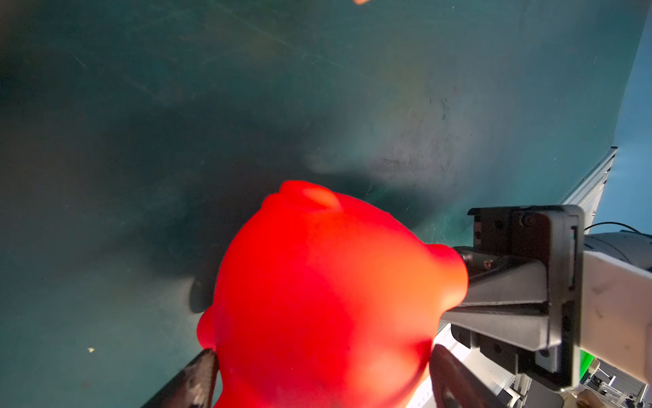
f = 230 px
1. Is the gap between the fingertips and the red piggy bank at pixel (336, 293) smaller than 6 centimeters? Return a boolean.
True
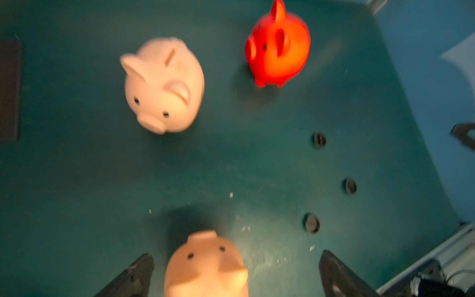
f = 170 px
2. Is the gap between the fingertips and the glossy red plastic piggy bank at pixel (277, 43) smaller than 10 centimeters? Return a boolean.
False
